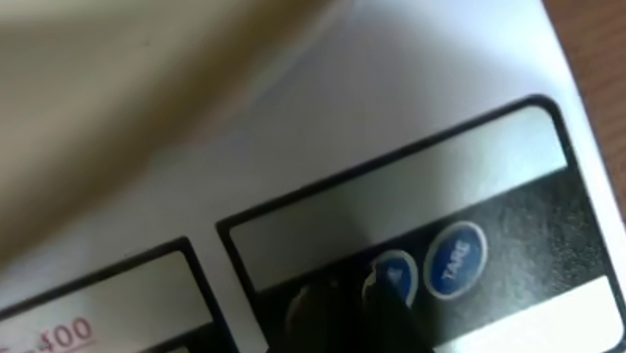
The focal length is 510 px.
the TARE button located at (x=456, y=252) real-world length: 16 mm
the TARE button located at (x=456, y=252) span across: 11 mm
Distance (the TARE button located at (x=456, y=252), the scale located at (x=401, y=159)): 21 mm
